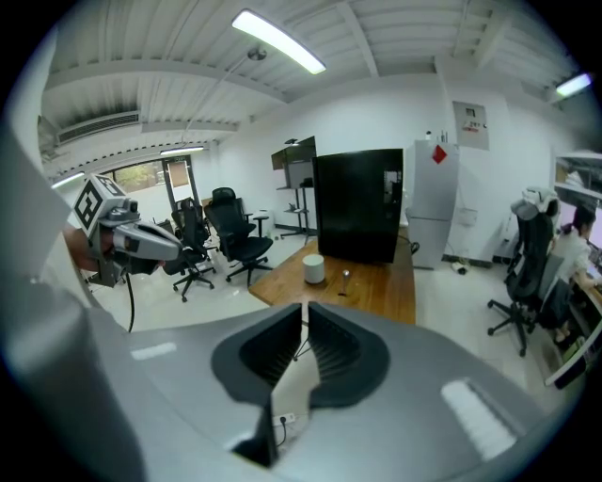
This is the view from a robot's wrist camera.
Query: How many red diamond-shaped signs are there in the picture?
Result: There is one red diamond-shaped sign.
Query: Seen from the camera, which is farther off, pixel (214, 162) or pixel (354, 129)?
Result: pixel (214, 162)
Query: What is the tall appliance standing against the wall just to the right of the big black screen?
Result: It is a light grey refrigerator.
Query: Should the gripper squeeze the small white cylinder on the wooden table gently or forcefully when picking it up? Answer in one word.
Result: Gently
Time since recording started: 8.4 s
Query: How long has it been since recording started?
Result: It has been 8.4 s since recording started.
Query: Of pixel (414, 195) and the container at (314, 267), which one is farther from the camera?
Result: pixel (414, 195)
